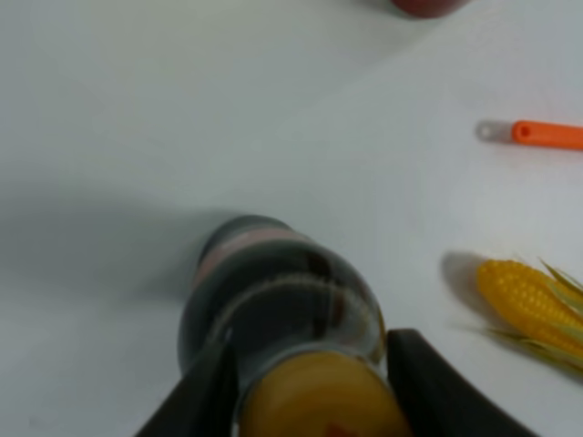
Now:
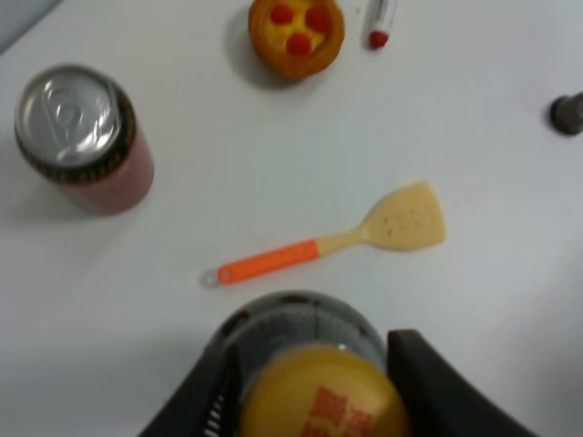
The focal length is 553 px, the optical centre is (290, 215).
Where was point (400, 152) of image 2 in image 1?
out of view
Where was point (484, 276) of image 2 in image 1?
out of view
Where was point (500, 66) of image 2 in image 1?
out of view
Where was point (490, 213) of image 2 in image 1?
out of view
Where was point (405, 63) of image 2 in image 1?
out of view
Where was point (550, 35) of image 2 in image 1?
out of view
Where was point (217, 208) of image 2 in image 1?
out of view
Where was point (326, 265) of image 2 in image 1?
out of view
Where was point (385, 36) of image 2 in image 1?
out of view
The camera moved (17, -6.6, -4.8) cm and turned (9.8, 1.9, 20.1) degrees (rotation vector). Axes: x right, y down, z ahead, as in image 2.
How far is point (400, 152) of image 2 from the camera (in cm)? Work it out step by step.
Match in image 1: out of view, so can't triangulate
Depth: about 36.3 cm
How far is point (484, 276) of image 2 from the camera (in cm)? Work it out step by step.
Match in image 1: out of view, so can't triangulate
Depth: about 35.8 cm
